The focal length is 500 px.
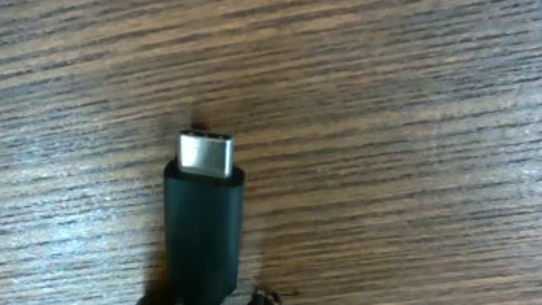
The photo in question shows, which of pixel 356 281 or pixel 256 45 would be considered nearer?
pixel 256 45

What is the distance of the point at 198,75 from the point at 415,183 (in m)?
0.039

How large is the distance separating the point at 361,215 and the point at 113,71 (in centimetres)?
4.6

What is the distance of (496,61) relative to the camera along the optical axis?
0.244 feet

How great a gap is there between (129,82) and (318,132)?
0.096ft

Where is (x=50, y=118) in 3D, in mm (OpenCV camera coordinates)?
(-34, -5, 73)

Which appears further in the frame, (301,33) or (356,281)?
(356,281)

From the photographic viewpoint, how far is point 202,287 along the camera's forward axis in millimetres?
87

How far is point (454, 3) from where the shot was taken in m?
0.070

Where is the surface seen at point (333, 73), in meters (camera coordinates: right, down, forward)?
(0.009, -0.011, 0.073)

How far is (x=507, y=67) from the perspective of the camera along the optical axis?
0.246 feet

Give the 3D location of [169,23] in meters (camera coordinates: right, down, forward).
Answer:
(-0.014, -0.018, 0.068)

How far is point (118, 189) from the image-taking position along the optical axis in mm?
81

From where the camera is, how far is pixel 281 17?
0.069 metres

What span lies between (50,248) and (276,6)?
0.187ft

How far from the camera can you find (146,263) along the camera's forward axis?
8.9 cm

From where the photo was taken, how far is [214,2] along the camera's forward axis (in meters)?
0.067

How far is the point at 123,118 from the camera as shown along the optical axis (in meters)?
0.074
